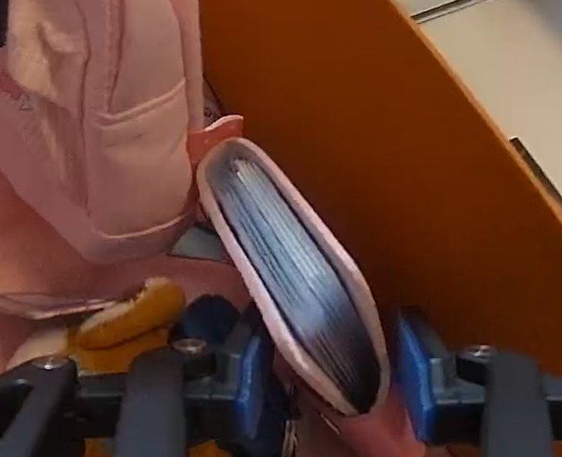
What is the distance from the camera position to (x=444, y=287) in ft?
0.545

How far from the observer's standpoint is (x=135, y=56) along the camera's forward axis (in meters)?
0.128

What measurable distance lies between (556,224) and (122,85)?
0.097 meters

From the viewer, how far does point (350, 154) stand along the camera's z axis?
18.2 cm

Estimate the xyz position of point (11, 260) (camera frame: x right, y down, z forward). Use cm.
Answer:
(-9.5, 1.3, 21.1)

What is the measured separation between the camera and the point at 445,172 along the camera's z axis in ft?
0.496

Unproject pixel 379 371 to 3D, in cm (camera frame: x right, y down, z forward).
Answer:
(1.9, 2.9, 12.6)

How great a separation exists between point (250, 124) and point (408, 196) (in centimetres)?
8.7

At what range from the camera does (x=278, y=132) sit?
21.8 centimetres

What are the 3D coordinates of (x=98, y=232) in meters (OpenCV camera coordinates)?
(-0.048, 0.002, 0.165)

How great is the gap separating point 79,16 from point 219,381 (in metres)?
0.082

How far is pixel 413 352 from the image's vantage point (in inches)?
4.54

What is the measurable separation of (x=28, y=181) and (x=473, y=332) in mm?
131

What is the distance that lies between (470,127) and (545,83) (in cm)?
19.1

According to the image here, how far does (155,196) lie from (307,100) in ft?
0.202

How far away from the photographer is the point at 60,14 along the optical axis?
0.433 feet

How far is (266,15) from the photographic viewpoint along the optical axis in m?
0.195

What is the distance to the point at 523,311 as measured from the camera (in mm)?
146
